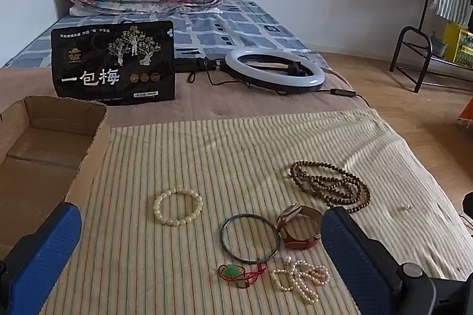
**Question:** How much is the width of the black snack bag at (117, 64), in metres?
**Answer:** approximately 0.155 m

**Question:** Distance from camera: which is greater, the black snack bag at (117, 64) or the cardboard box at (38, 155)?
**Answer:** the black snack bag

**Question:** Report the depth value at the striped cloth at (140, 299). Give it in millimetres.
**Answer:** approximately 246 mm

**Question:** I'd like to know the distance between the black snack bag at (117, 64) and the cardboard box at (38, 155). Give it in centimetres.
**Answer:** approximately 22.6 cm

